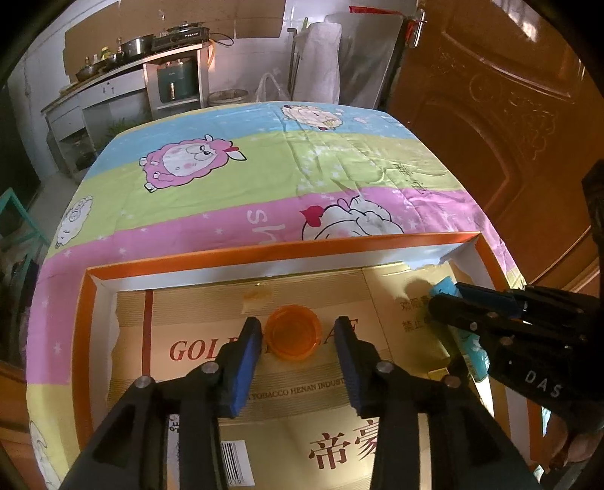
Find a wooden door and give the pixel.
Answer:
(510, 113)

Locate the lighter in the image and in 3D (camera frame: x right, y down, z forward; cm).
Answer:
(447, 288), at (10.4, 1.8, 13.8)

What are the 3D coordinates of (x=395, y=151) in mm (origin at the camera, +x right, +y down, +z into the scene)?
(133, -156, 275)

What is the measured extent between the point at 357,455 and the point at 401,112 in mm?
992

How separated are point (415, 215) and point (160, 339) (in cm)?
23.3

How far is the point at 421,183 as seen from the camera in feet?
0.784

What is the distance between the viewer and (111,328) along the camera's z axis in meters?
0.112

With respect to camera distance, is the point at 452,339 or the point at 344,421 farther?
the point at 452,339

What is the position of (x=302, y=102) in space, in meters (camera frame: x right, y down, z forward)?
(0.005, -0.287, 0.342)

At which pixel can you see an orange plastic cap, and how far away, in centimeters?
(293, 333), 12.4 centimeters

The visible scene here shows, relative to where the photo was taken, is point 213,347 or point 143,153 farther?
point 143,153

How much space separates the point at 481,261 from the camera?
0.152 meters

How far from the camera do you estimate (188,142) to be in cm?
24.0

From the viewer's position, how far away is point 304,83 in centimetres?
96.1

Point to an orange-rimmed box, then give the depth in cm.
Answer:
(281, 251), 12.7 cm

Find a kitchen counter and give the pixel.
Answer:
[123,69]

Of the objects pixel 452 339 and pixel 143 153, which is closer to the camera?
pixel 452 339

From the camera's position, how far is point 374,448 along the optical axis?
0.092 meters

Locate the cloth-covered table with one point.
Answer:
(264, 166)

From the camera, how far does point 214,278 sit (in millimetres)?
134

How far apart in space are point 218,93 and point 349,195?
5.640ft

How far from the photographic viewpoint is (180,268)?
12.0cm

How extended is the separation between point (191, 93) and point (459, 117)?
1404mm
